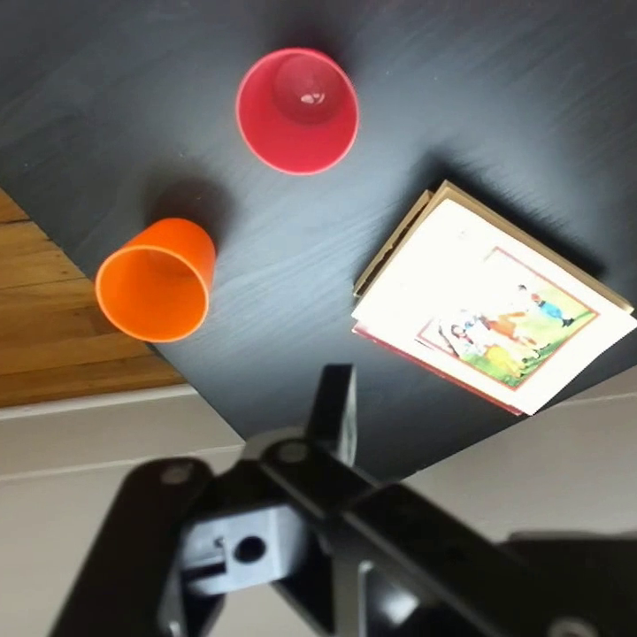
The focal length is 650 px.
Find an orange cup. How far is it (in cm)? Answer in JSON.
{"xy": [154, 275], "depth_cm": 52.2}
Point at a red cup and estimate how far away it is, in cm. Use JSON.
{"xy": [295, 103], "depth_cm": 48.8}
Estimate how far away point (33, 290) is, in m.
1.031
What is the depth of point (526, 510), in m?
0.791
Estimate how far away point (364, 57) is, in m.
0.471
